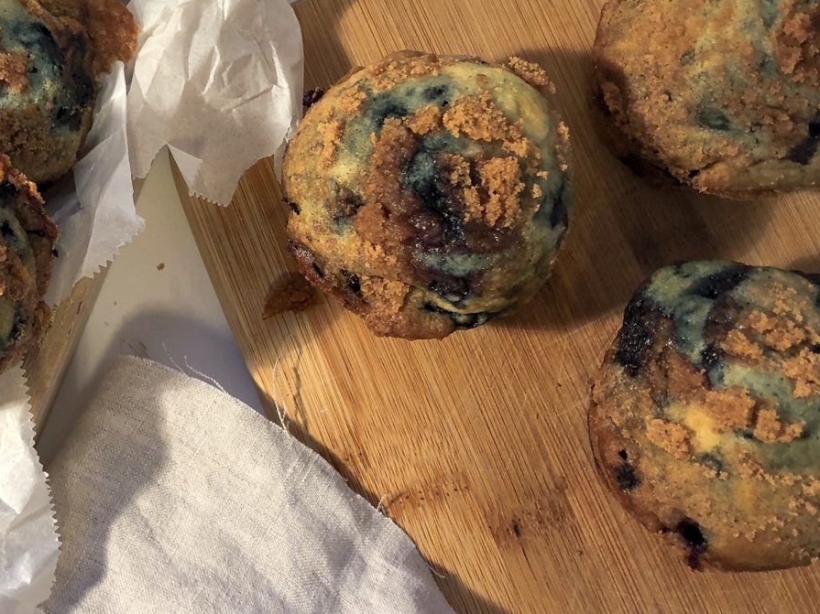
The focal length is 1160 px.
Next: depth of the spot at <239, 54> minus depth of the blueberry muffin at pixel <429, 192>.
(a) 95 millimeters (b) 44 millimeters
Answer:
b
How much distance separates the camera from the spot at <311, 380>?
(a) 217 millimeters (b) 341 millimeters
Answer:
b
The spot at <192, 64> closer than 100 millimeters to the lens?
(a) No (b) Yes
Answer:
a
